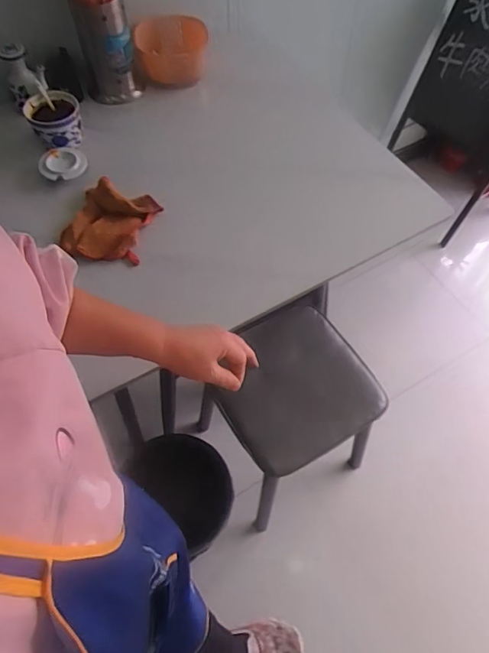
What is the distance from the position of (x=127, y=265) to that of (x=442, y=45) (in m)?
1.214

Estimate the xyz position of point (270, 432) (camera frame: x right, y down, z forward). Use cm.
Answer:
(5.4, 21.7, 97.2)

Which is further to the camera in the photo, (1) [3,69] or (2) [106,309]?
(1) [3,69]

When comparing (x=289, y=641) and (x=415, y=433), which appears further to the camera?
(x=415, y=433)

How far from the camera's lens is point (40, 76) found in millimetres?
909

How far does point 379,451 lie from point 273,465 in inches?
33.12

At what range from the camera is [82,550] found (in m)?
0.292

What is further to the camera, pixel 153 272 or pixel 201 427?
pixel 201 427

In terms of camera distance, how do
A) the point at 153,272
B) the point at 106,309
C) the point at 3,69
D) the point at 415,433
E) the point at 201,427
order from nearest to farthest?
1. the point at 106,309
2. the point at 153,272
3. the point at 3,69
4. the point at 201,427
5. the point at 415,433

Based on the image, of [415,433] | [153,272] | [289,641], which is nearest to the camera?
[153,272]

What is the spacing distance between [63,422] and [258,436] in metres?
0.720

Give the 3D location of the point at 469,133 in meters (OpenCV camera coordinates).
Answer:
(0.711, -0.610, 1.500)

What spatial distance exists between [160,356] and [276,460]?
52.3 centimetres

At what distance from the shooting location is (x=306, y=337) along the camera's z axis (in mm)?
1029

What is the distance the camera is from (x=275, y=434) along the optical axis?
97.0cm

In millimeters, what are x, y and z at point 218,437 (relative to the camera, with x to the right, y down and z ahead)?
(-74, 312, 1333)

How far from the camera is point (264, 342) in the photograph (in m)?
1.030

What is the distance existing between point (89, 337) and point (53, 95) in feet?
2.041

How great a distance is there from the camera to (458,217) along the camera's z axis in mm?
1700

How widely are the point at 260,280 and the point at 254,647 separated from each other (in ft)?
2.621

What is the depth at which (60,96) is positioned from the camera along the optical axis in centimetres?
87.9

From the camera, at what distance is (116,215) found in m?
0.783

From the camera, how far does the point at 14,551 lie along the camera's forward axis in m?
0.231
